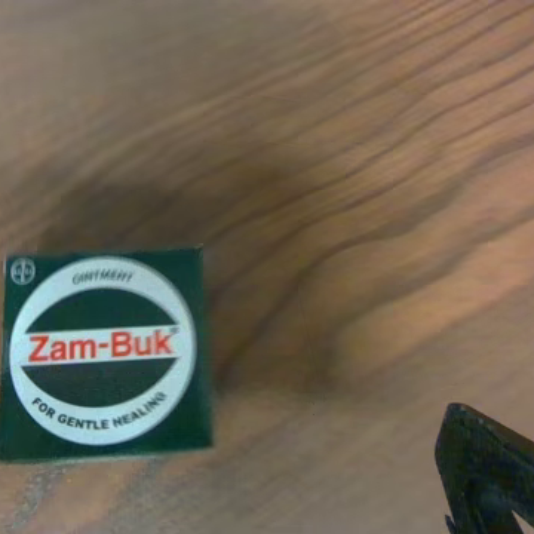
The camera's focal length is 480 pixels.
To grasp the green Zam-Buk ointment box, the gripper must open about 62 millimeters.
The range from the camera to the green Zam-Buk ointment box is 145 millimeters.
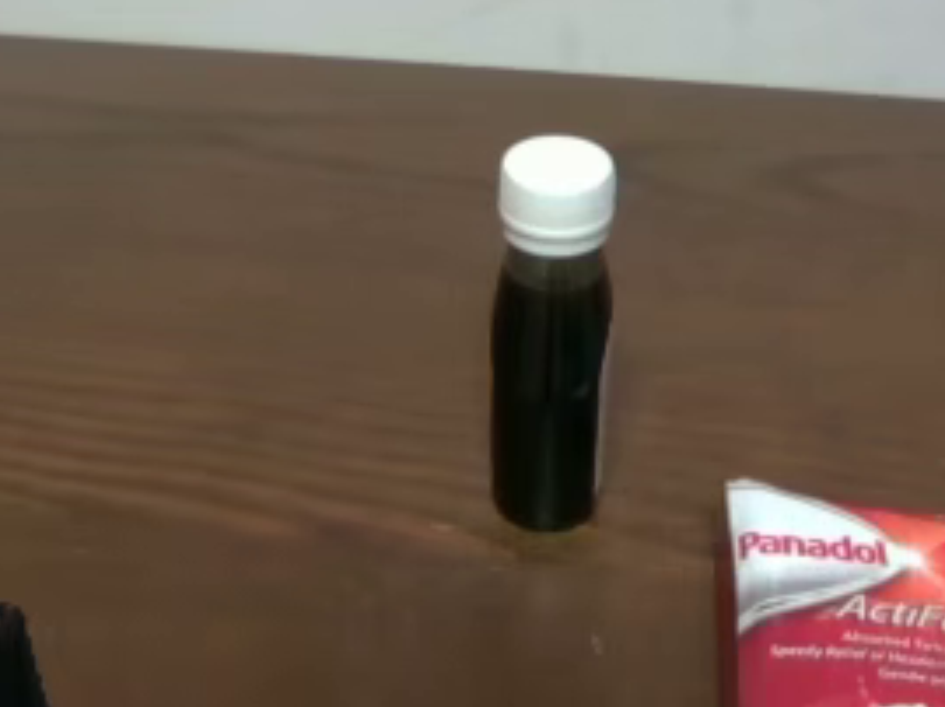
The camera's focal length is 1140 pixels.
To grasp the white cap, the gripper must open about 28 millimeters.
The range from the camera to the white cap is 284 millimeters.
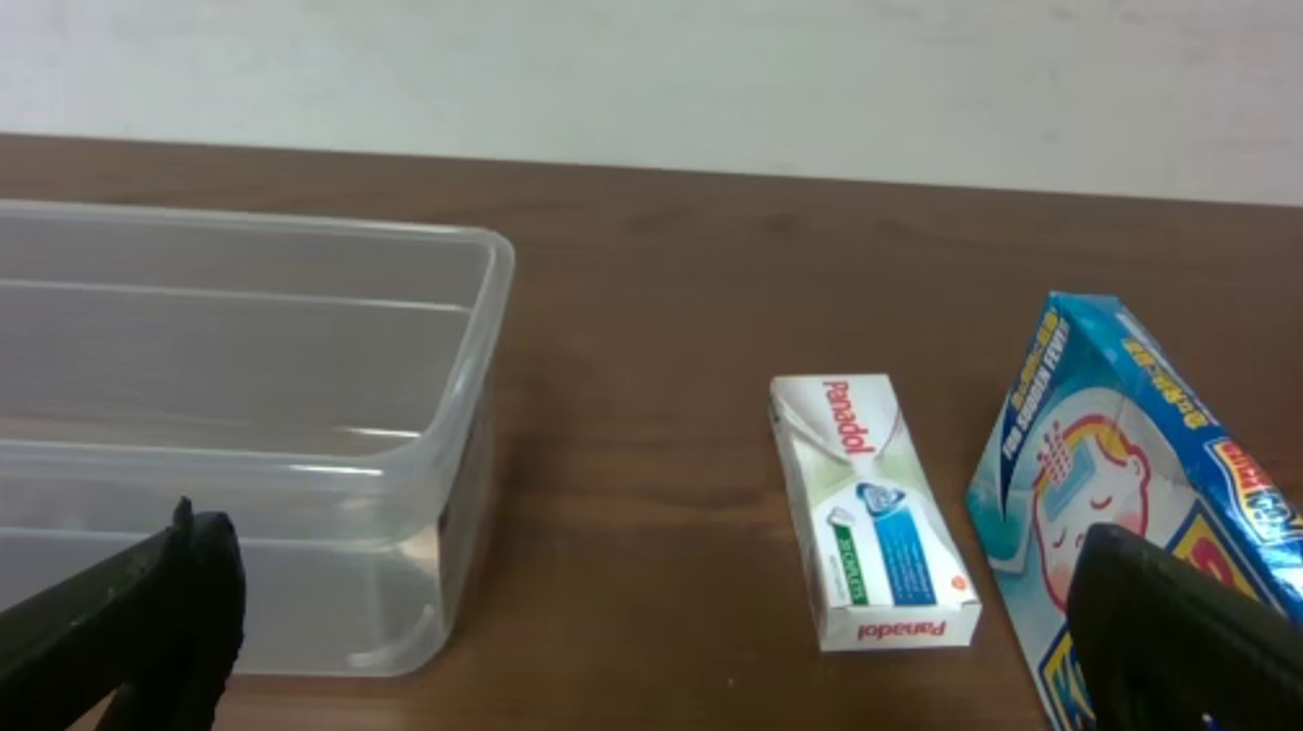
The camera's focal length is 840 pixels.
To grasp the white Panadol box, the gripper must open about 50 millimeters.
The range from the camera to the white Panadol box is 270 millimeters.
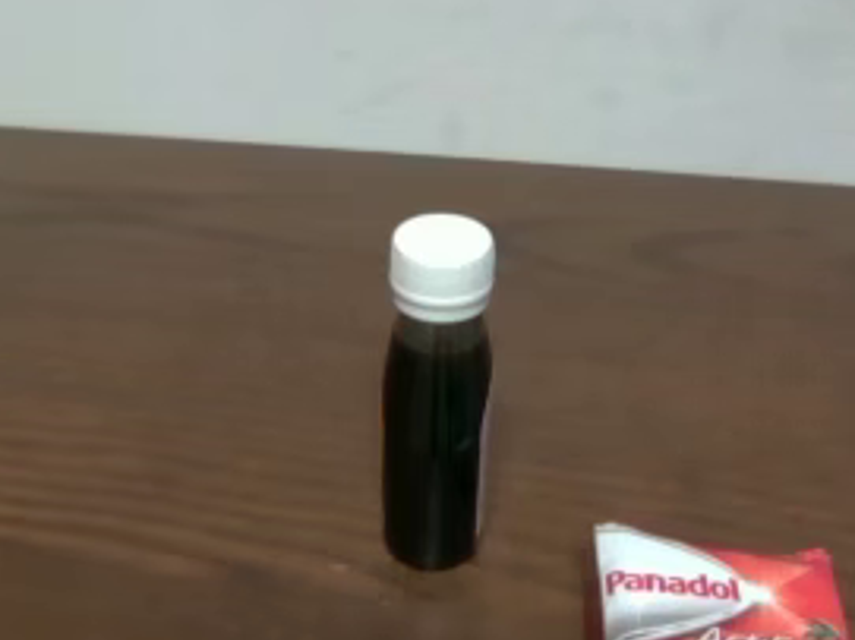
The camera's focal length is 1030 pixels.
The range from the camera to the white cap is 284 millimeters.
